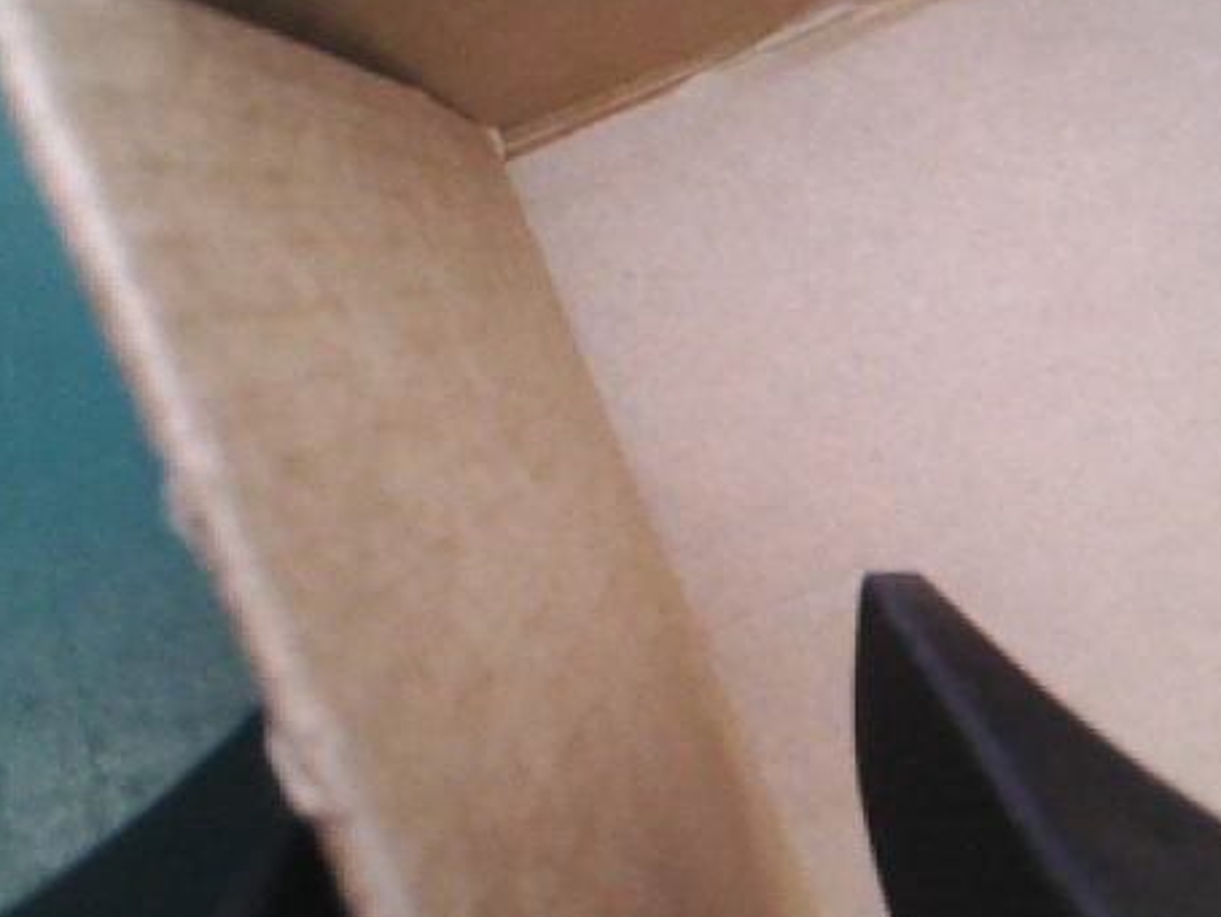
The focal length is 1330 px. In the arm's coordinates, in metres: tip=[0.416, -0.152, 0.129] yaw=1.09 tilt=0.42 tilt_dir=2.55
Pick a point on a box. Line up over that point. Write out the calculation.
Box: pixel (646, 197)
Spot straight below the gripper: (617, 591)
Gap right in the picture ≈ 0.005 m
Gap up in the picture ≈ 0.052 m
Picture right, in the arm's axes = (cos(yaw), sin(yaw)) = (cos(1.09), sin(1.09)) = (0.462, 0.887)
Picture up, in the arm's axes = (-sin(yaw), cos(yaw)) = (-0.887, 0.462)
Move = gap right × picture right + gap up × picture up = 0.005 × (0.462, 0.887) + 0.052 × (-0.887, 0.462) = (-0.044, 0.028) m
Goal = tip + move = (0.416, -0.152) + (-0.044, 0.028) = (0.372, -0.124) m
Distance to move = √((-0.044)² + 0.028²) = 0.052 m
Lined up already (within 0.02 m)? 0.052 ≥ 0.02, so no
